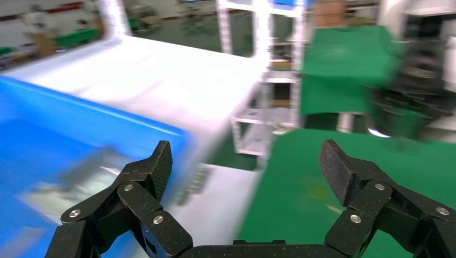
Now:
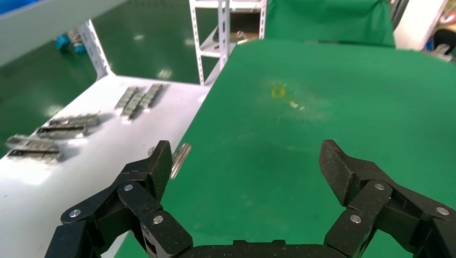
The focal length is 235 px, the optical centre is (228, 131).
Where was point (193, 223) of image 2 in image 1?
out of view
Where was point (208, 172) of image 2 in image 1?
out of view
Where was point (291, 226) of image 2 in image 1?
out of view
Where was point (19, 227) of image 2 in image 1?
out of view
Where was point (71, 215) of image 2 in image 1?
on the gripper
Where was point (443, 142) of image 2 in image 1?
out of view
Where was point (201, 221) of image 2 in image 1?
out of view
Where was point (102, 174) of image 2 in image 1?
out of view
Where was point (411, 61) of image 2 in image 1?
out of view
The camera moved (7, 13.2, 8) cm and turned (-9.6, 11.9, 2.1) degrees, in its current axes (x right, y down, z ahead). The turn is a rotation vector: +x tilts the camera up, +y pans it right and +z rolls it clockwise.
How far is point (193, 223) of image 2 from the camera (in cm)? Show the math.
Match in image 1: out of view, so can't triangulate
Estimated depth ≈ 31.7 cm
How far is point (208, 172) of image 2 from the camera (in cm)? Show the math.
Match in image 1: out of view, so can't triangulate
Estimated depth ≈ 37.7 cm
